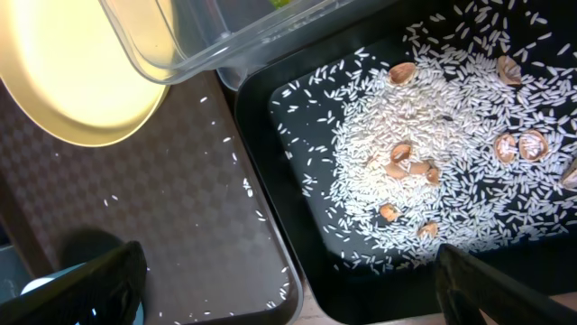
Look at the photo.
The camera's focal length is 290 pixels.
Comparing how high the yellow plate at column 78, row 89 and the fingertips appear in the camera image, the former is higher.
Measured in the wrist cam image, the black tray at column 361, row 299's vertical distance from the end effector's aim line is 117 mm down.
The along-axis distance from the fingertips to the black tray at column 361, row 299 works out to 87 mm.
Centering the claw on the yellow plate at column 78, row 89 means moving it 187 mm left and 21 mm up.
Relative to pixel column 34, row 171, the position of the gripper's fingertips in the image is lower.
